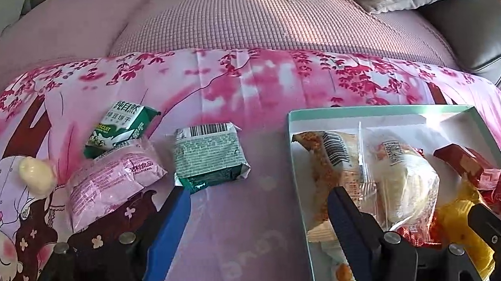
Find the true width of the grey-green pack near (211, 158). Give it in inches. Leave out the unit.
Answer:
2.3
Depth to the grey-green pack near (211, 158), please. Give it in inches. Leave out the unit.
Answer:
7.6
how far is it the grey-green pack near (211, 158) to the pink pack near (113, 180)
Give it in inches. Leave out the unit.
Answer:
3.3
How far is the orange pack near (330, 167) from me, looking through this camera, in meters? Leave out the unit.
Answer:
0.176
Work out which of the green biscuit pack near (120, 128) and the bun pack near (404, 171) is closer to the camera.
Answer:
bun pack
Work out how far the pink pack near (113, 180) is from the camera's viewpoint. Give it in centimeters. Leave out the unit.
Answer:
16.6
